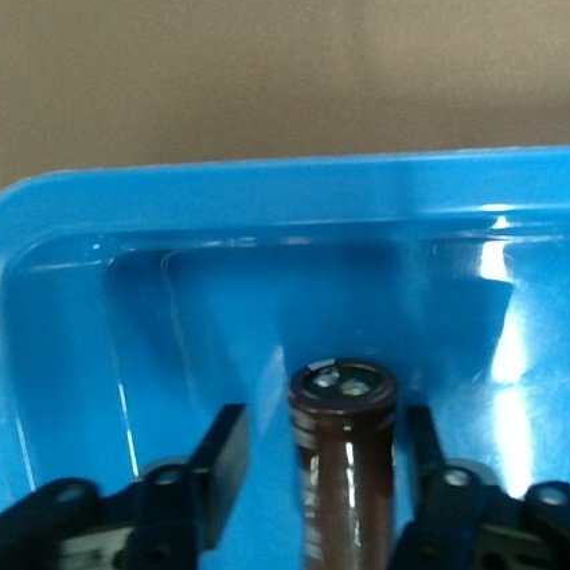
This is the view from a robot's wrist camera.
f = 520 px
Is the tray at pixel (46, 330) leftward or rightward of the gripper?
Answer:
left
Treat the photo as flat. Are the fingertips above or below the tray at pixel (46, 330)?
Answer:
Below
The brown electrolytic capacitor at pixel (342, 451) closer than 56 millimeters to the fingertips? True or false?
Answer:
True
